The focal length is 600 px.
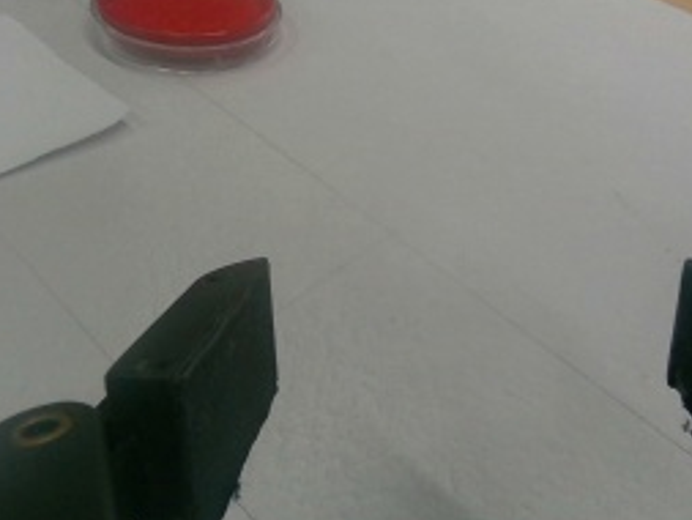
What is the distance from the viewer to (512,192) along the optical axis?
0.727 feet

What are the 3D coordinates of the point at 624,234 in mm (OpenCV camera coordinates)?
(104, -10, 210)

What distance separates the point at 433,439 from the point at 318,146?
0.125m

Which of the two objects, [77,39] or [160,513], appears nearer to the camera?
[160,513]

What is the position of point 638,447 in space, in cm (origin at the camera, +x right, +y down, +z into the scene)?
(7.9, 5.1, 15.2)

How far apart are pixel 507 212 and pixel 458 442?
3.75 inches

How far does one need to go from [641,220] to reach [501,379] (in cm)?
9.9

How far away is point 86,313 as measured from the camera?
174 millimetres

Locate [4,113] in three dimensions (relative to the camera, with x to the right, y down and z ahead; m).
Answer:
(-0.122, -0.053, 0.231)

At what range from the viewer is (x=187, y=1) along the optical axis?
0.903 ft

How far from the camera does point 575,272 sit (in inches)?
7.68

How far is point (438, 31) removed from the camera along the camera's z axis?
1.004 feet

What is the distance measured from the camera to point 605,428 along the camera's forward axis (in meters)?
0.156

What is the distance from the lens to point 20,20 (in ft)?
0.912

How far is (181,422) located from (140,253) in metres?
0.134

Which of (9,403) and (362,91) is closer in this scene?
(9,403)

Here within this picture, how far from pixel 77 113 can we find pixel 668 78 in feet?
0.906

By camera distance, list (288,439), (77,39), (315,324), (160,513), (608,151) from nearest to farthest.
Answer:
(160,513) → (288,439) → (315,324) → (608,151) → (77,39)

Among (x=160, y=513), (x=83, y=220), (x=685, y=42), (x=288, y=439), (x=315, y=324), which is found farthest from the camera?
(x=685, y=42)

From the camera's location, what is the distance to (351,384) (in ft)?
0.531

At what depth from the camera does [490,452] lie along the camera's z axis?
0.491 feet

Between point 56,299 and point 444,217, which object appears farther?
point 444,217

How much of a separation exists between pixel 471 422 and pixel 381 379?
2.7 cm
